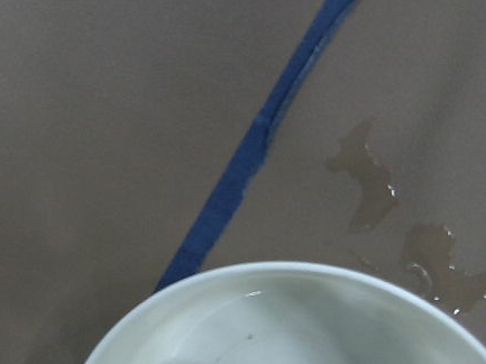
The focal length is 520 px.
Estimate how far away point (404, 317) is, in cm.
15.8
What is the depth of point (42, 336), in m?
0.19
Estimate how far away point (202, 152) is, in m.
0.17
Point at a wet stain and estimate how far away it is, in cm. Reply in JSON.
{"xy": [354, 158], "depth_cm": 16.2}
